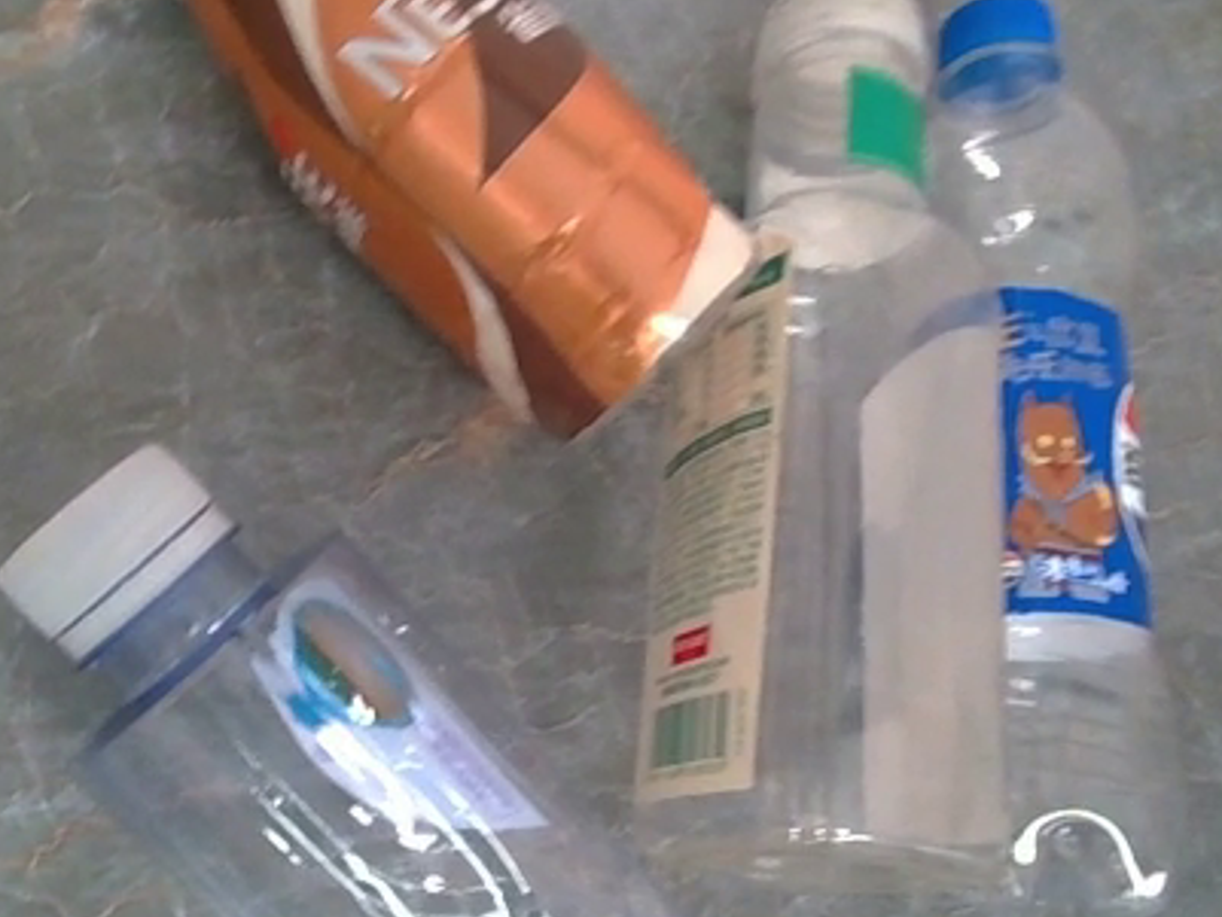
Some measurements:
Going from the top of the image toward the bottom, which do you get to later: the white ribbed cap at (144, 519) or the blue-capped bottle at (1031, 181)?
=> the white ribbed cap
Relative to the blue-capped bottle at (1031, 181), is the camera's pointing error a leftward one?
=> yes
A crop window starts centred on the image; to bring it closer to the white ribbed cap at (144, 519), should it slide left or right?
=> left
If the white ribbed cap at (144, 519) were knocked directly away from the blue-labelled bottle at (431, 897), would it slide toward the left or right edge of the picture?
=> left
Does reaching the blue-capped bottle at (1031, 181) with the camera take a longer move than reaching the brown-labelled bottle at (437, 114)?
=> yes
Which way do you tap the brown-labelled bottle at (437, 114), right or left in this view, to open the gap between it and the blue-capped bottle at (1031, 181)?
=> left
